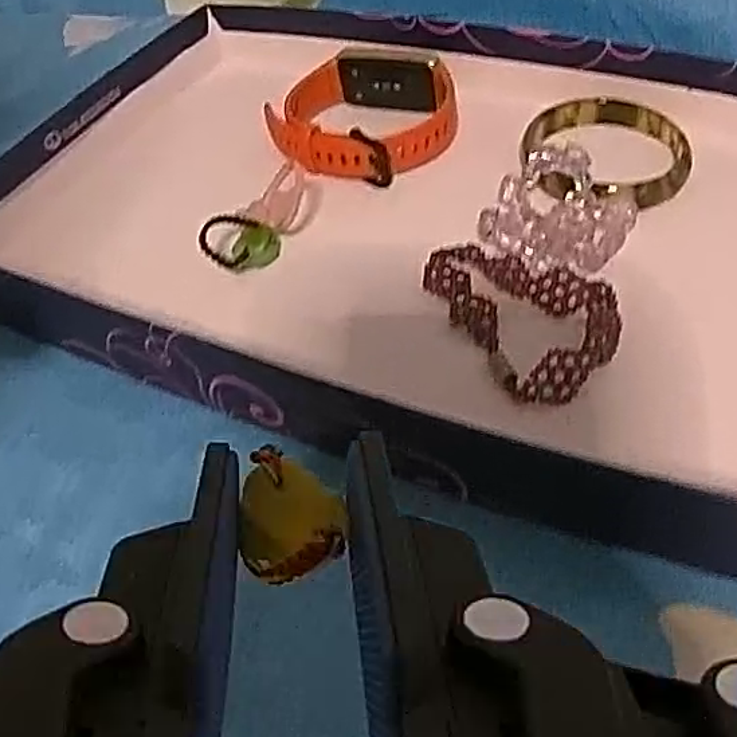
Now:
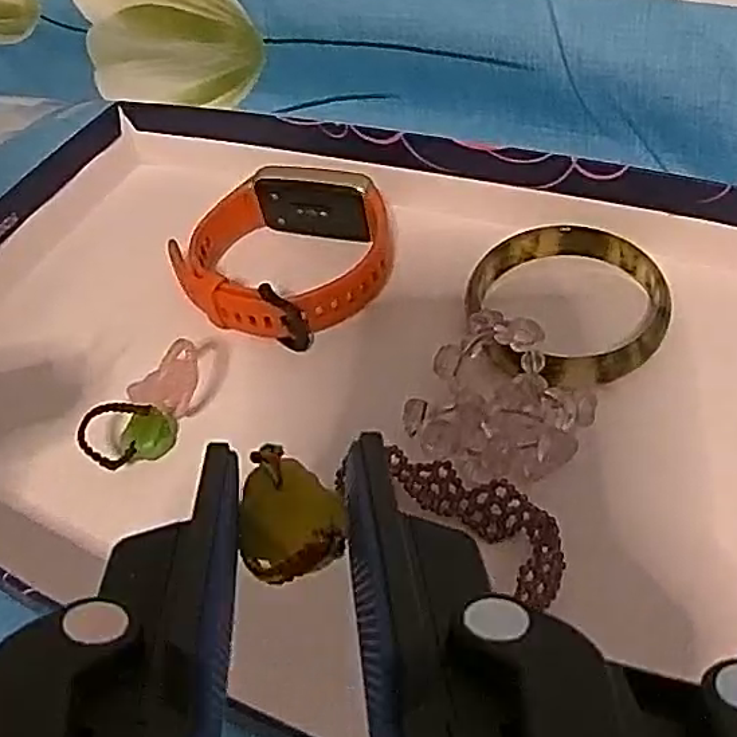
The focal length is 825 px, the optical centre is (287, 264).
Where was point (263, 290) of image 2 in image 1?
[354, 133]
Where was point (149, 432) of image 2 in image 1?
[259, 241]
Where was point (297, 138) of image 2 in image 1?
[370, 31]
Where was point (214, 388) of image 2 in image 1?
[310, 216]
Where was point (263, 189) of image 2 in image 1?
[345, 66]
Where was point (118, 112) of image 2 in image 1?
[206, 13]
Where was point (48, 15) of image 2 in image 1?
out of view
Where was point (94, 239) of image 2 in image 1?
[187, 115]
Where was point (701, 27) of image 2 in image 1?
out of view
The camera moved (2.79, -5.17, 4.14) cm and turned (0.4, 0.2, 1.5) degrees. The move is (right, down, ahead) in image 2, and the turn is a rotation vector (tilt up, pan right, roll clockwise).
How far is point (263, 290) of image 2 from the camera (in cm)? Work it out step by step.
Match in image 1: (354, 133)
Lens distortion: small
Corrected for the turn = (354, 133) rotated by (-0.4, -0.2, -1.5) degrees = (348, 137)
Parallax in y = 137 - 290 = -153 px
Pixels from centre = 137 - 264 = -127 px
Depth = (focal length × move down - pixels from centre × move ahead) / parallax = (825 × (-5.17) - (-127) × 4.14) / (-153) = (-4265.25 - (-525.78)) / (-153) = -3739.47 / (-153) = 24.4 cm
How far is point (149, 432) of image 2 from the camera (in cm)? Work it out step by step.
Match in image 1: (259, 241)
Lens distortion: small
Corrected for the turn = (259, 241) rotated by (-0.4, -0.2, -1.5) degrees = (256, 248)
Parallax in y = 248 - 432 = -184 px
Pixels from centre = 248 - 264 = -16 px
Depth = (focal length × move down - pixels from centre × move ahead) / parallax = (825 × (-5.17) - (-16) × 4.14) / (-184) = (-4265.25 - (-66.24)) / (-184) = -4199.01 / (-184) = 22.8 cm
